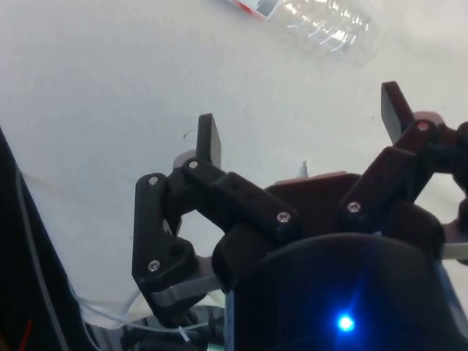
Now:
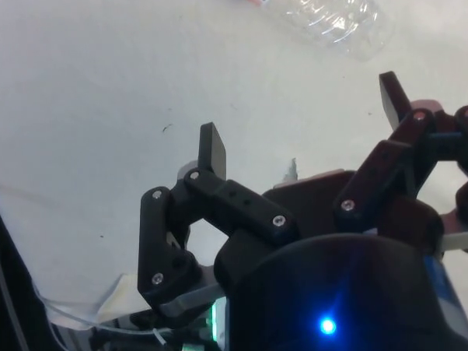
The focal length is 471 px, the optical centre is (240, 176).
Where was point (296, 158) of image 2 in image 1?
[306, 161]
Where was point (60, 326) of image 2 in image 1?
[93, 325]
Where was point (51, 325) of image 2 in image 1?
[85, 325]
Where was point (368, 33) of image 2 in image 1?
[362, 42]
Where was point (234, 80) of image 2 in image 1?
[246, 89]
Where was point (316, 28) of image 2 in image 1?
[316, 39]
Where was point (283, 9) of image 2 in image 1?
[283, 24]
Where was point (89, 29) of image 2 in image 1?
[118, 48]
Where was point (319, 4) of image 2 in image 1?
[316, 18]
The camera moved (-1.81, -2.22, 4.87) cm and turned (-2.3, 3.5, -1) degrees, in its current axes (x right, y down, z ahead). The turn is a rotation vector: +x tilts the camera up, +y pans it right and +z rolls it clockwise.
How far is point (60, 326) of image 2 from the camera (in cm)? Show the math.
In image 1: (93, 325)
Lens distortion: small
Without the rotation = (93, 325) rotated by (2.3, -3.5, 1) degrees = (60, 305)
Shift in y = 305 - 326 = -21 px
Pixels from centre = 305 - 176 = 129 px
Depth = (focal length × move down - pixels from centre × move ahead) / shift = (471 × (-2.22) - 129 × 4.87) / (-21) = (-1045.62 - 628.23) / (-21) = -1673.85 / (-21) = 79.7 cm
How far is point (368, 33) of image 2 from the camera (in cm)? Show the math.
In image 1: (362, 42)
Lens distortion: small
Without the rotation = (362, 42) rotated by (2.3, -3.5, 1) degrees = (335, 25)
Shift in x = 335 - 368 = -33 px
Pixels from centre = 335 - 240 = 95 px
Depth = (focal length × move right - pixels from centre × move ahead) / shift = (471 × (-1.81) - 95 × 4.87) / (-33) = (-852.51 - 462.65) / (-33) = -1315.16 / (-33) = 39.9 cm
